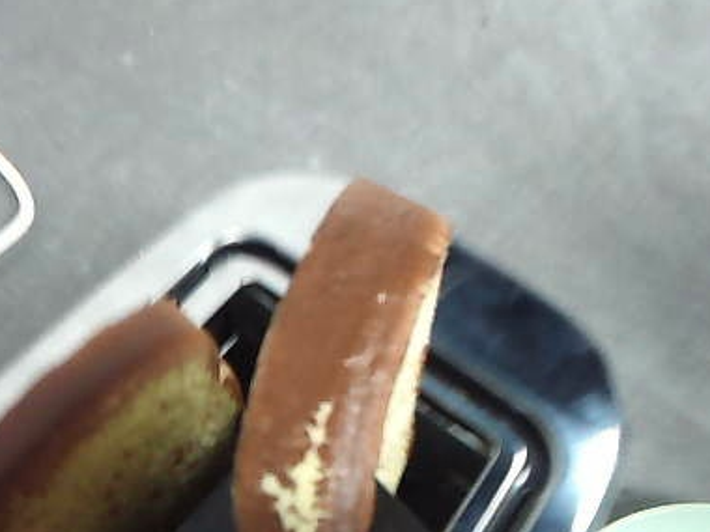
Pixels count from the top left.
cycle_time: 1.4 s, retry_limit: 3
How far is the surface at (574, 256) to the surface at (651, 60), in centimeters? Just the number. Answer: 20
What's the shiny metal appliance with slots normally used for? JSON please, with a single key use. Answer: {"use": "browning slices of bread with heat"}
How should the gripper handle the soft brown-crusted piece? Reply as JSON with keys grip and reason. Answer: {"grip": "light, even pressure on the sides", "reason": "it's soft and will squash or tear if squeezed hard"}
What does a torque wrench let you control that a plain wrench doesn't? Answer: How tightly a fastener is turned.
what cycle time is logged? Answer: 1.4 s
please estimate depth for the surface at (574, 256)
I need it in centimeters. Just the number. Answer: 52
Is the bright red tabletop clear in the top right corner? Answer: It's clear, but grey, not red.
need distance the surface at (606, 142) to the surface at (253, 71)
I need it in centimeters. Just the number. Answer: 24
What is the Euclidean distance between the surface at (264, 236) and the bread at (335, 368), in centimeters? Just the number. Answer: 18
